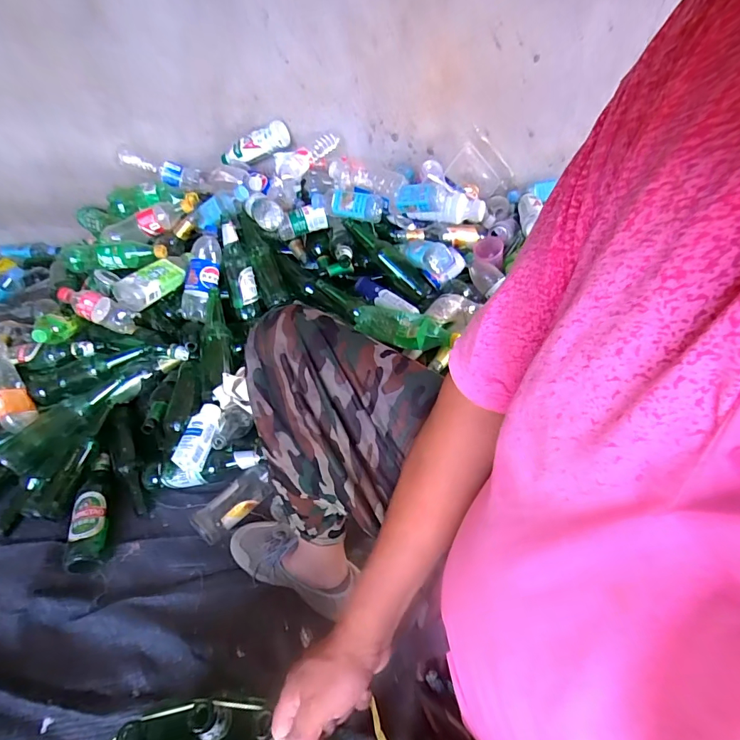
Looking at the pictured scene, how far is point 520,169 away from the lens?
1190 mm

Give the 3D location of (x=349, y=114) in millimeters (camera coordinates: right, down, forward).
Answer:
(-56, -683, 1151)

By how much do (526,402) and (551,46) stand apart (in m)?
1.147

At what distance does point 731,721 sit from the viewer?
0.478 feet

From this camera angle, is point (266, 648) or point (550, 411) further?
point (266, 648)

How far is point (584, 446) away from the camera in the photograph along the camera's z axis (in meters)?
0.215

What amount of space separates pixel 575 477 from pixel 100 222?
1357mm

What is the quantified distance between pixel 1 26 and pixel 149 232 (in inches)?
20.15

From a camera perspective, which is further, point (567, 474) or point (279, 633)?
point (279, 633)

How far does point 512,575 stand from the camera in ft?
0.852

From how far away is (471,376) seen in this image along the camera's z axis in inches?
14.74

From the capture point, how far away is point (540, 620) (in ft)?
0.787

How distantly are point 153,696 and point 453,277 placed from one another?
952 millimetres

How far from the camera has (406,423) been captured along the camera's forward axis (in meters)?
0.466

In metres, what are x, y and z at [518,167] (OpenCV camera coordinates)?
(0.408, -0.557, 1.187)

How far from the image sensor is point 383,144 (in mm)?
1146

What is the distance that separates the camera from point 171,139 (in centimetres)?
115.5

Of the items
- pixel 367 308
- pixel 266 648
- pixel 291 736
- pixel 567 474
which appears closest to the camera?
pixel 567 474

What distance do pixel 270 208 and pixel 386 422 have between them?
0.714 metres

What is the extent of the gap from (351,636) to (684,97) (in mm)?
446

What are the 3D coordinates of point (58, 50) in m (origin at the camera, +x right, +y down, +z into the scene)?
(-0.714, -0.732, 0.990)

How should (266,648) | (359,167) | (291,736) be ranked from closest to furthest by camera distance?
(291,736) < (266,648) < (359,167)

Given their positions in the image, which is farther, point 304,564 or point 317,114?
point 317,114
